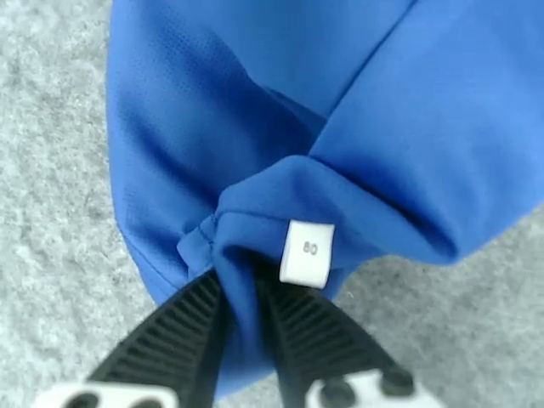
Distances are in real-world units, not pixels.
The estimated distance from pixel column 66, row 283 to pixel column 313, row 326 is 0.115 m.
The estimated distance from pixel column 173, row 127 to pixel column 121, row 331 is 0.092 m.
The estimated distance from pixel column 172, row 271 to pixel column 524, row 378 is 0.147 m.
